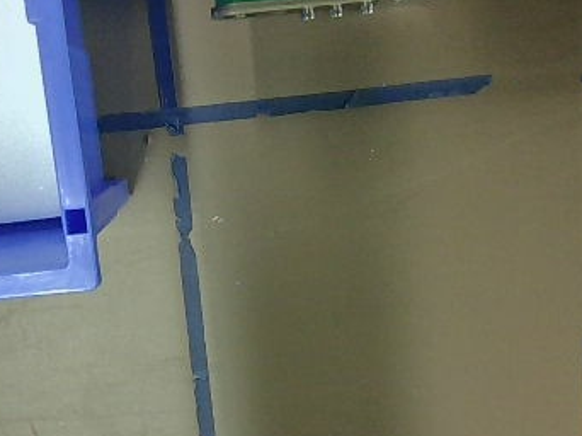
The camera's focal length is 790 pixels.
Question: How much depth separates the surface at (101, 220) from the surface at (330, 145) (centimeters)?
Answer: 11.1 centimeters

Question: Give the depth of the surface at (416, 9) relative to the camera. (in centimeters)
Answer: 45.0 centimeters

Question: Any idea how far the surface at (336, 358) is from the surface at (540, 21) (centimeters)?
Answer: 22.5 centimeters

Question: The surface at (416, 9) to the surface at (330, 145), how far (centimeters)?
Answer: 8.8 centimeters

